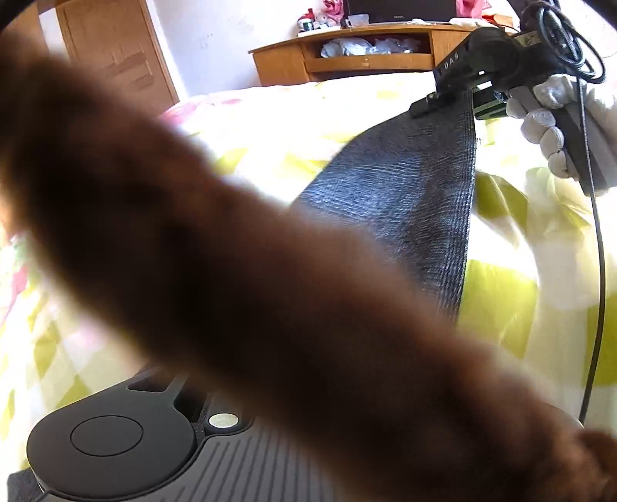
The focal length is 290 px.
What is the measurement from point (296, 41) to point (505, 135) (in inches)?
50.16

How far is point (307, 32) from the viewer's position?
1203 mm

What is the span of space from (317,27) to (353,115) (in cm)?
135.6

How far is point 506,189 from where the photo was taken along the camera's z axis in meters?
0.213

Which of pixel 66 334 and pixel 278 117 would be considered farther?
pixel 278 117

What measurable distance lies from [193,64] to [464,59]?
2.915 metres

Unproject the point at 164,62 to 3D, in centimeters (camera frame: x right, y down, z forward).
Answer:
(-146.1, -208.5, 214.5)

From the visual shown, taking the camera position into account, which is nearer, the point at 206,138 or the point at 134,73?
the point at 206,138

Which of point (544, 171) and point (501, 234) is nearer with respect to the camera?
point (501, 234)

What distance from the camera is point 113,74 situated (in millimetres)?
1769

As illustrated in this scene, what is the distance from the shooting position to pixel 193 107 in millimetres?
886

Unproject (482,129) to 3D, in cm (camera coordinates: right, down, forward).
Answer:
(23.3, -18.4, 30.3)

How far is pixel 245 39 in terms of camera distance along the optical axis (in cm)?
169.0

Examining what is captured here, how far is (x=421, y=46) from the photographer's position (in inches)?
34.34

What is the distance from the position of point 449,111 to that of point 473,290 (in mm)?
175

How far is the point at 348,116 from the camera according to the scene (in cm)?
41.4

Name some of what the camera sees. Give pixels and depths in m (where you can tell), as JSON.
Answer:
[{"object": "blurred brown band", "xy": [231, 270]}, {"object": "yellow-and-white checked bedspread", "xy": [501, 301], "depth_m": 0.144}, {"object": "dark grey checked pants", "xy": [409, 193]}, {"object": "black cable", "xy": [602, 270]}]

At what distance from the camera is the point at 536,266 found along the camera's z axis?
15.2cm
